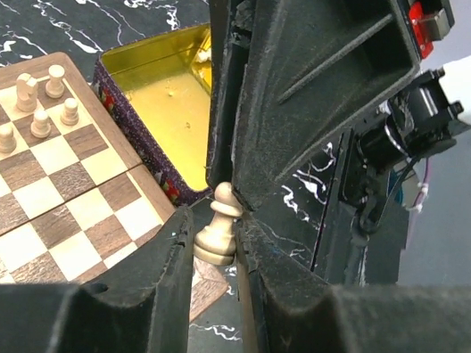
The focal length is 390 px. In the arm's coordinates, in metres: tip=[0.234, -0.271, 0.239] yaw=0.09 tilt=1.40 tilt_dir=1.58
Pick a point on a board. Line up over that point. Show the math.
Board: at (39, 216)
Where the gripper would land: (214, 217)
Error right in the picture ≈ -0.067 m
Error up in the picture ≈ 0.061 m
Picture right, in the arm's axes = (cos(yaw), sin(yaw)) = (cos(0.09), sin(0.09)) = (0.996, 0.090)
Picture up, in the arm's axes = (-sin(yaw), cos(yaw)) = (-0.090, 0.996)
Move = error right · picture right + error up · picture up = -0.067 · (0.996, 0.090) + 0.061 · (-0.090, 0.996) = (-0.072, 0.055) m
Target = tip + move = (0.234, -0.271) + (-0.072, 0.055) = (0.162, -0.216) m
Length of the move = √((-0.072)² + 0.055²) = 0.091 m
Lined up to begin with (within 0.02 m)? 0.091 ≥ 0.02, so no
